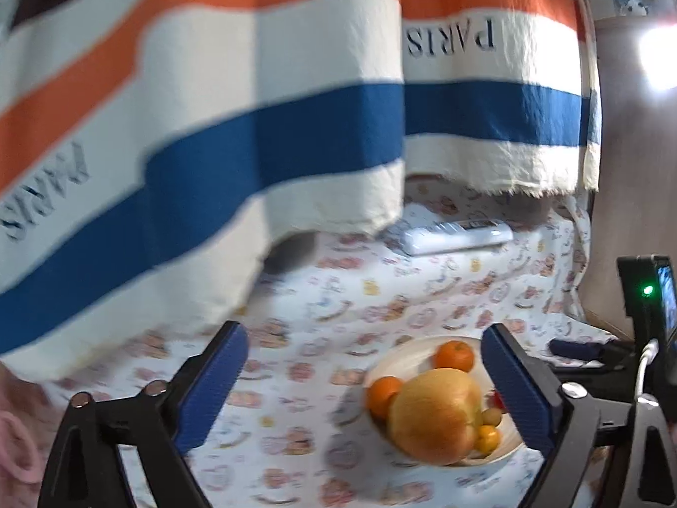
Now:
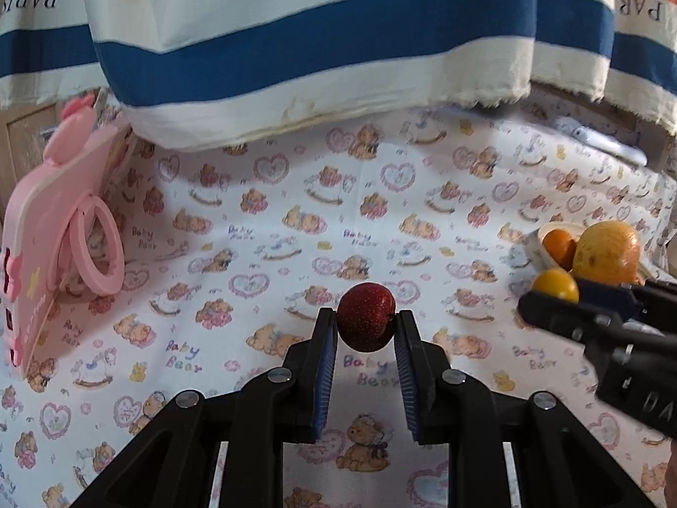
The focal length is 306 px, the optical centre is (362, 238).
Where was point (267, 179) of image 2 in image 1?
[102, 383]
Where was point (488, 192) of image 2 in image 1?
[294, 355]
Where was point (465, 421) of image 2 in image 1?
on the gripper
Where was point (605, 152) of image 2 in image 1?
[444, 253]
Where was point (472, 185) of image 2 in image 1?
[272, 355]
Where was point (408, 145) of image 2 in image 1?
[191, 339]
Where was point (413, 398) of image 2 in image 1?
on the gripper
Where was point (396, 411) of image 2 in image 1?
out of view
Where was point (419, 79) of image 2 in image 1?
[151, 300]
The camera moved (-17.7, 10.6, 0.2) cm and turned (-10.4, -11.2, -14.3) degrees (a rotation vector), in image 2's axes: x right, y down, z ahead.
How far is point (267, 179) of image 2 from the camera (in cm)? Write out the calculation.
In image 1: (102, 383)
Lens distortion: too large to triangulate
Estimated depth ~ 29.9 cm
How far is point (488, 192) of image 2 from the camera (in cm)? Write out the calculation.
In image 1: (294, 355)
Lens distortion: too large to triangulate
Estimated depth ~ 32.9 cm
